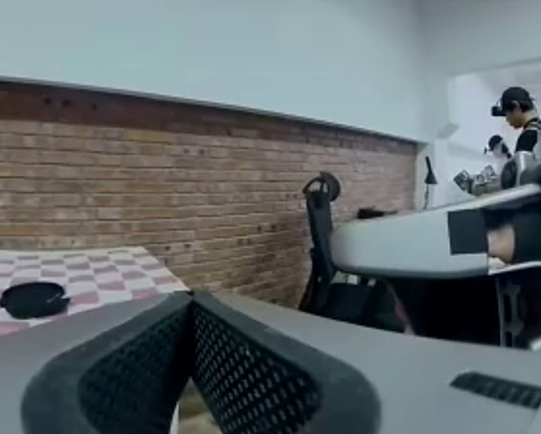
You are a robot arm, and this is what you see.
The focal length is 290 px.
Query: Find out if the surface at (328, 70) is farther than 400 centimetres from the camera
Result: No
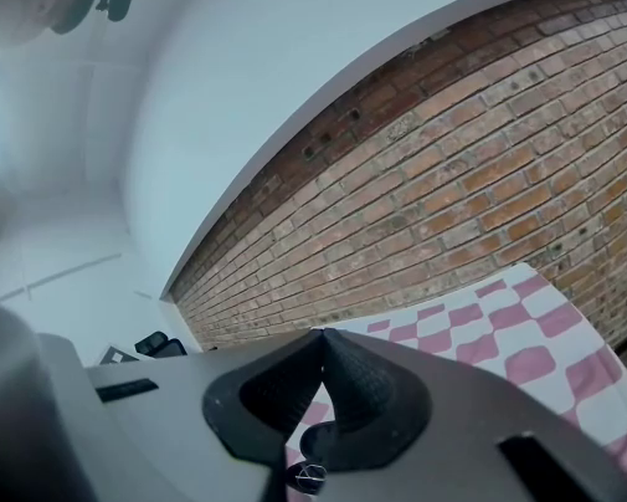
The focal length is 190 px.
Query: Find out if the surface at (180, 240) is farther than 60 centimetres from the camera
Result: Yes
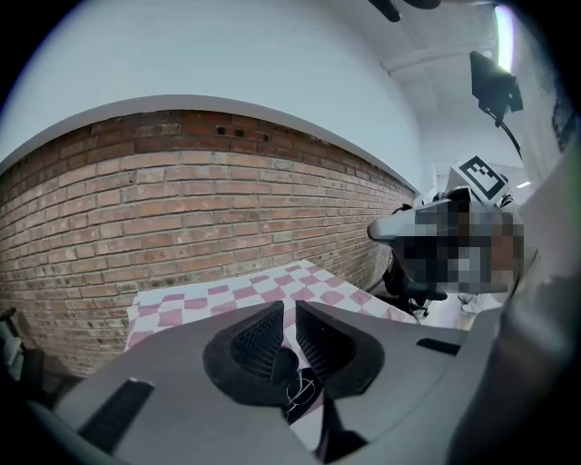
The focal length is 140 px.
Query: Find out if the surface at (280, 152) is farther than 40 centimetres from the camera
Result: Yes
